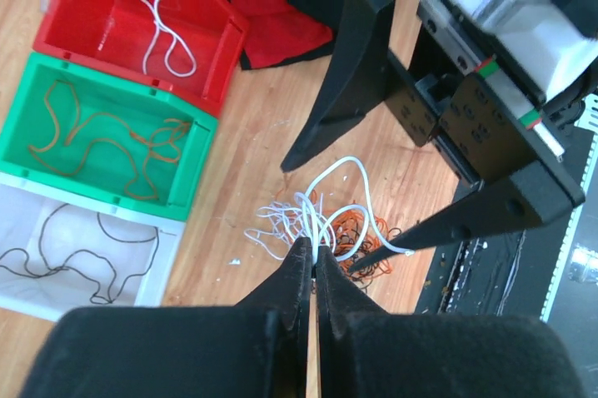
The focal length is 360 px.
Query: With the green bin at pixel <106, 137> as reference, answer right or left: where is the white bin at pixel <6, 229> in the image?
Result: left
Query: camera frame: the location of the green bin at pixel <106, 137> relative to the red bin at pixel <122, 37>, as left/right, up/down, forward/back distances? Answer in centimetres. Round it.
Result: 1 left, 12 down and 1 back
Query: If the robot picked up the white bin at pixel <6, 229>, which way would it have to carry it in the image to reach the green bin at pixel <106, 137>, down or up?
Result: up
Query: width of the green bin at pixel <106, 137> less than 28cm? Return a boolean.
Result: True
